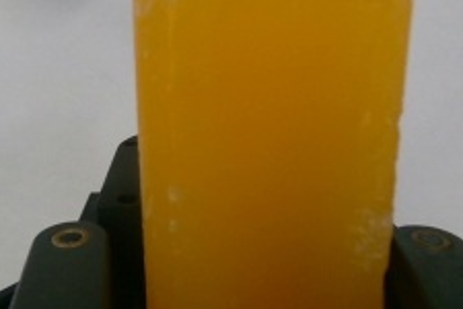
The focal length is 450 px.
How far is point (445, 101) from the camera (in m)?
0.191
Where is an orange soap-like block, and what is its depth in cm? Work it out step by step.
Location: (272, 46)
Endpoints: (143, 195), (392, 195)
Size in pixels = 392 − 143 = 249 px
Real size ≈ 3.8 cm
Depth = focal length × real size / size in pixels = 450 × 3.8 / 249 = 6.9 cm
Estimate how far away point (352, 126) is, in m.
0.065
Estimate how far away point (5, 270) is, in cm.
18.7
